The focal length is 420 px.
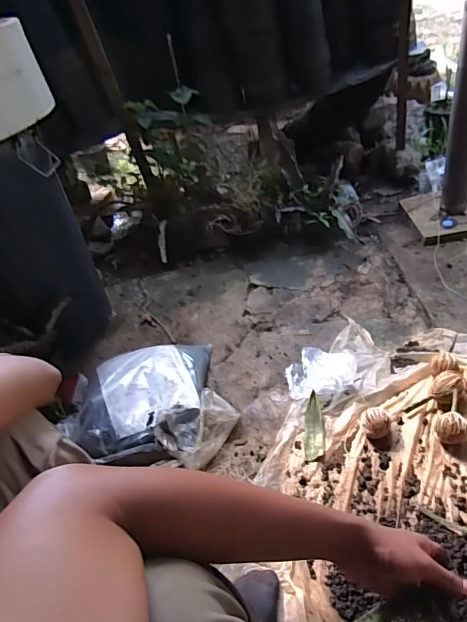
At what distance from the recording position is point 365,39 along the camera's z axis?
1.795m

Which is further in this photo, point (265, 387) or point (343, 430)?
point (265, 387)

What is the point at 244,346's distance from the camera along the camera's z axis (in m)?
1.184

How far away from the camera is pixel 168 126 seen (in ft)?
5.408

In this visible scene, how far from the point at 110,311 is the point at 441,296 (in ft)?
3.336

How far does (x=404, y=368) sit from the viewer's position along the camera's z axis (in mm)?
977

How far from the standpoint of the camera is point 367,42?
1796 millimetres

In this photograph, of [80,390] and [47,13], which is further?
[47,13]

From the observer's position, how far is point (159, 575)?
0.243 m

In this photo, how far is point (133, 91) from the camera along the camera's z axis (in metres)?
1.804

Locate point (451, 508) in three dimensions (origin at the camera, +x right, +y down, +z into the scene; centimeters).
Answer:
(39.8, 36.4, 67.6)

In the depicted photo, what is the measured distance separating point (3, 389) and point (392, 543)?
41.9cm

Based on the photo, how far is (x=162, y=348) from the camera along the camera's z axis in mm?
1140

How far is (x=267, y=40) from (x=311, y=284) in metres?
0.860

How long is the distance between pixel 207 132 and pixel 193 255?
415 millimetres

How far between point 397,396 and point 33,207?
947mm

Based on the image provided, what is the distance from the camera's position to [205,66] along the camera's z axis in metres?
1.739

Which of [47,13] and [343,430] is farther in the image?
[47,13]

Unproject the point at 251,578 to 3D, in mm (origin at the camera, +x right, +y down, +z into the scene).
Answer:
(28, 454, 633)

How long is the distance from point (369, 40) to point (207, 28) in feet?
1.997

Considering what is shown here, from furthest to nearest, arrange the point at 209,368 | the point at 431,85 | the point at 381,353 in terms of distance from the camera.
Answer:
1. the point at 431,85
2. the point at 209,368
3. the point at 381,353

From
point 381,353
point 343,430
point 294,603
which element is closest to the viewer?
point 294,603

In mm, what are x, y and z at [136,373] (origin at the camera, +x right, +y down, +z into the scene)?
(-233, 170, 1052)
